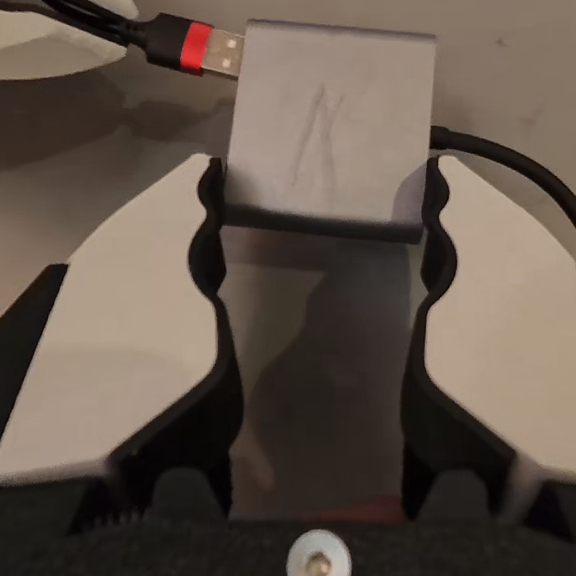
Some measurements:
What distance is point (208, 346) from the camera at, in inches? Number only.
3.1
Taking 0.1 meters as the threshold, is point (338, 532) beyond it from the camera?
no
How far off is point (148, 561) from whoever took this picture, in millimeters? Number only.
56
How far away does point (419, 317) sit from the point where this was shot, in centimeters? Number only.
8.2
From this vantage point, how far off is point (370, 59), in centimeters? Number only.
13.1
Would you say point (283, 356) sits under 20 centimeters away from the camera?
yes
